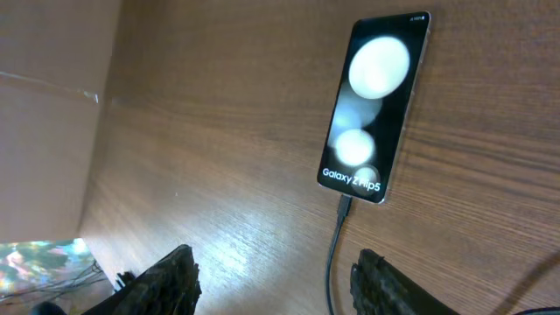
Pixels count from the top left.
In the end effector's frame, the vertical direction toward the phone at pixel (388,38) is up.
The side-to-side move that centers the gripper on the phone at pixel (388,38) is 10 centimetres to the right.
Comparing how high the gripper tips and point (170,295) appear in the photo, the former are higher.
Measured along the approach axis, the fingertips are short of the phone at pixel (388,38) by 20 centimetres.
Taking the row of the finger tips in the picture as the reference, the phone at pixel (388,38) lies above it.
